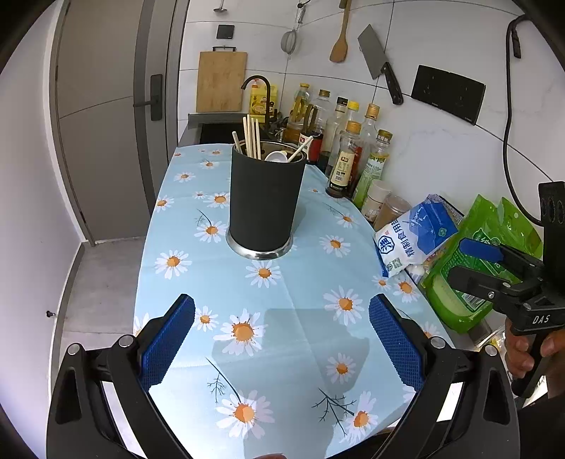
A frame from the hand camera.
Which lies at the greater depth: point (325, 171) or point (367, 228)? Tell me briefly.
Point (325, 171) is the farther one.
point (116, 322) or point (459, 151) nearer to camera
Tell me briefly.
The nearer one is point (459, 151).
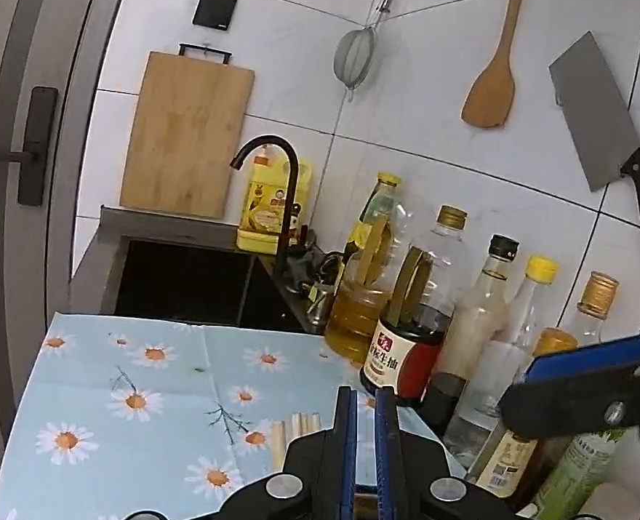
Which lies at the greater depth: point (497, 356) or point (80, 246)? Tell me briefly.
Point (80, 246) is the farther one.
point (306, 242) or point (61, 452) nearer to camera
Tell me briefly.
The nearer one is point (61, 452).
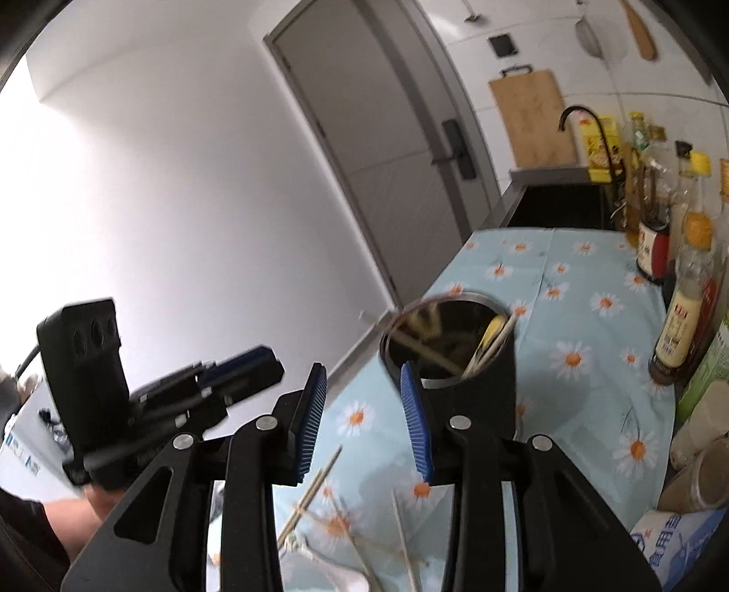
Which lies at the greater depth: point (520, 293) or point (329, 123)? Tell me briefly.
Point (329, 123) is the farther one.
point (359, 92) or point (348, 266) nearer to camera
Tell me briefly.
The nearer one is point (359, 92).
